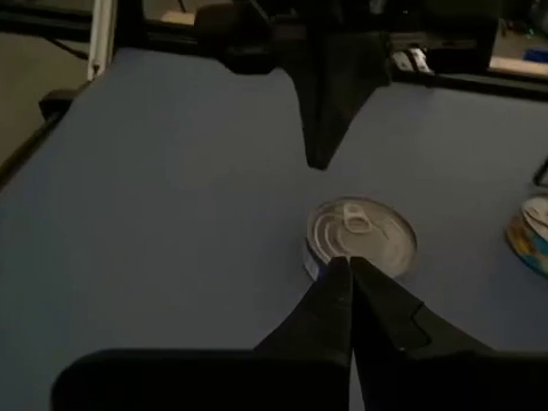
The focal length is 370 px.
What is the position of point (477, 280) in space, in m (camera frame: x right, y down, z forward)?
(0.168, 0.062, 0.290)

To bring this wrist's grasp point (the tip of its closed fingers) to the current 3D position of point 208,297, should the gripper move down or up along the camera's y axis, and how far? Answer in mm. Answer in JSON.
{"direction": "down", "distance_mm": 45}

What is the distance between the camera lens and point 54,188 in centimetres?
33.7

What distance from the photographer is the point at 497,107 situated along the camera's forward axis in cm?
52.5

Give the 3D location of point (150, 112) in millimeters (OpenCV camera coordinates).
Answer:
(-140, -106, 439)

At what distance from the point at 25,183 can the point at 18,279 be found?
0.348 ft

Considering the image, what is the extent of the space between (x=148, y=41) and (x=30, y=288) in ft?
1.36

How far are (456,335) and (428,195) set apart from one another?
33.3 cm

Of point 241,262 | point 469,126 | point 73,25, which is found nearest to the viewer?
point 241,262

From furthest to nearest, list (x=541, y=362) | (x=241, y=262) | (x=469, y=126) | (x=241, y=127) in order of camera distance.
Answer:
(x=469, y=126)
(x=241, y=127)
(x=241, y=262)
(x=541, y=362)

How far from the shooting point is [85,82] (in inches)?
18.70

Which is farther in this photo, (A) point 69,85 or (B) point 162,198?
(A) point 69,85

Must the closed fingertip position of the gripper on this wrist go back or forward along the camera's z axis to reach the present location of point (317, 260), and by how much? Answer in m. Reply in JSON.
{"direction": "forward", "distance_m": 0.171}

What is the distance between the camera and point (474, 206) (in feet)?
1.18

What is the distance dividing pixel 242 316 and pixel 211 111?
276 mm

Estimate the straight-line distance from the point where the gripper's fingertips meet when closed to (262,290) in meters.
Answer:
0.17

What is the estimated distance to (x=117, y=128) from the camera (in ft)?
1.35

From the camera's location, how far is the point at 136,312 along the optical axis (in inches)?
10.04

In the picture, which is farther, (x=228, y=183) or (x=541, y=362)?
(x=228, y=183)

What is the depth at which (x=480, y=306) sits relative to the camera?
272mm

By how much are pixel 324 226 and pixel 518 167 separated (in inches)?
11.30

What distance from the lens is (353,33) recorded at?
0.684ft

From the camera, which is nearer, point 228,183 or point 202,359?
point 202,359

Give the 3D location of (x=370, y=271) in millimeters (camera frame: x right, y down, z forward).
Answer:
(24, 16, 91)

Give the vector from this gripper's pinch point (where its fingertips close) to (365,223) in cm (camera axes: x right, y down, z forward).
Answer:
(5.2, -0.5, 18.3)

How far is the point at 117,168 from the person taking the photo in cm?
36.2

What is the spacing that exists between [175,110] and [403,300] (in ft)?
1.38
